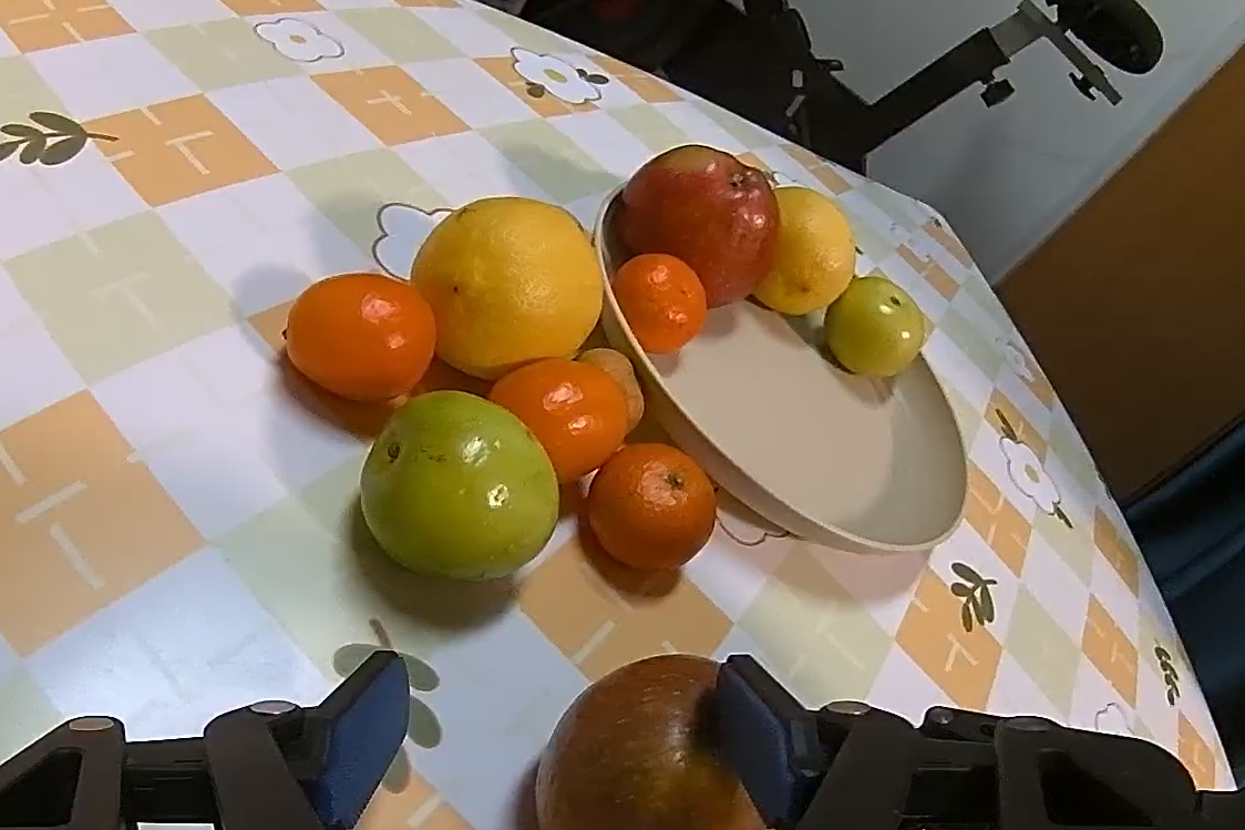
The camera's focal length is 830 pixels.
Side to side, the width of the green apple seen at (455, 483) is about 4.7 cm.
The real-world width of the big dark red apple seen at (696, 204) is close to 6.4 cm.
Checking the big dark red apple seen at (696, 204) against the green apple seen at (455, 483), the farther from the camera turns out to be the big dark red apple.
